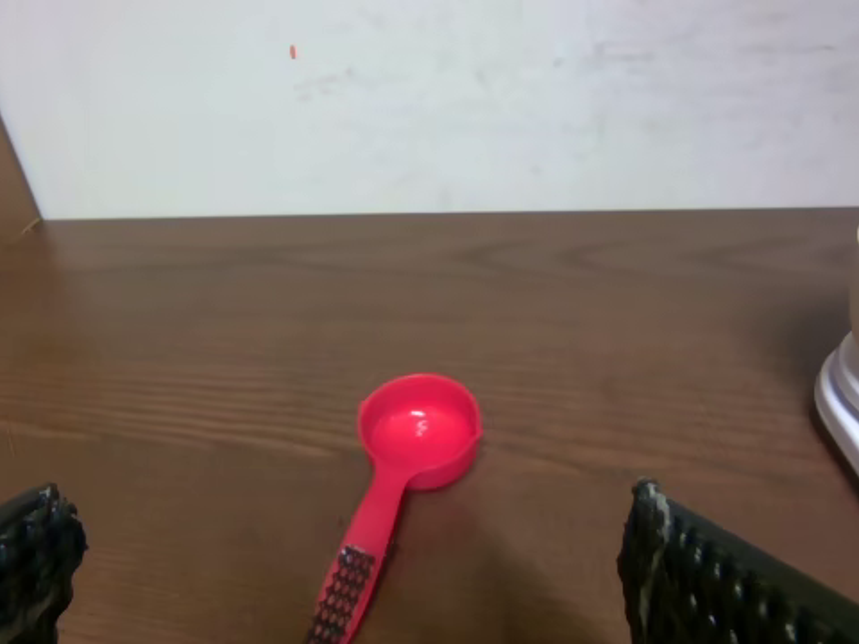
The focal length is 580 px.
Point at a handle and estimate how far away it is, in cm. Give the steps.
Pixel: (348, 584)
Endpoints: (338, 553), (380, 567)
Apparent size = √((380 − 338)² + (567 − 553)²) = 44 px
Actual size ≈ 2.0 cm
Distance = focal length × actual size / apparent size = 580 × 2.0 / 44 = 26.4 cm
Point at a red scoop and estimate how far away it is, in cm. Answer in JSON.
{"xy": [419, 428], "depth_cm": 32.6}
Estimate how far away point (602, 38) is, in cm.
49.4
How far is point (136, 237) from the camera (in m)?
0.64
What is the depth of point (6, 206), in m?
0.66
